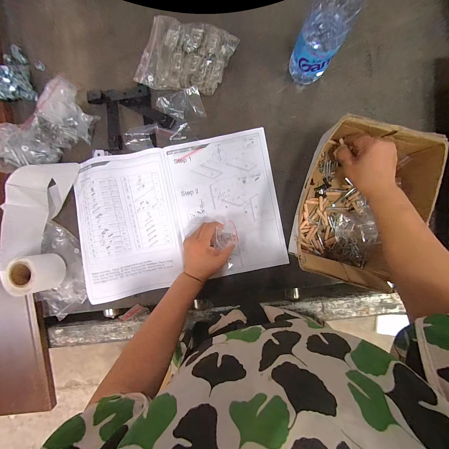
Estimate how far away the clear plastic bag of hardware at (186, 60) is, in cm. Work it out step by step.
Endpoints: (145, 46), (223, 72)
Real size ≈ 16.1 cm
Size in the image = √((223 - 145)² + (72 - 46)²) = 82 px
Focal length ≈ 200 px
Distance from the camera = focal length · real size / size in the image = 200 · 16.1 / 82 = 39.3 cm
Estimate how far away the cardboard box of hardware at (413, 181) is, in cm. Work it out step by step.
Endpoints: (391, 124), (347, 283)
Real size ≈ 29.8 cm
Size in the image = √((391 - 347)² + (283 - 124)²) = 165 px
Distance from the camera = focal length · real size / size in the image = 200 · 29.8 / 165 = 36.1 cm
